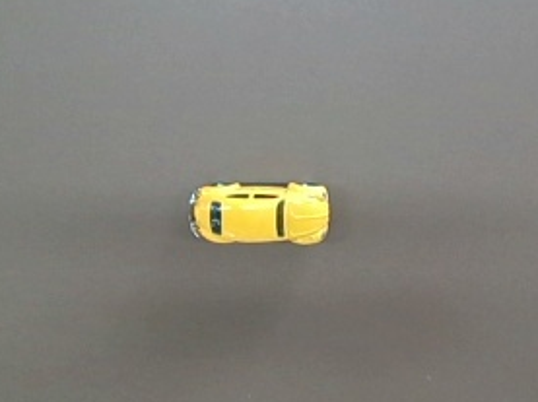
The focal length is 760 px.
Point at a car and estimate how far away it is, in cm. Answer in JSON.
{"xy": [257, 214], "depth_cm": 57.4}
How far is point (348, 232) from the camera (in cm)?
61.5
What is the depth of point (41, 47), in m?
0.59
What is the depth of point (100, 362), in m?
0.63
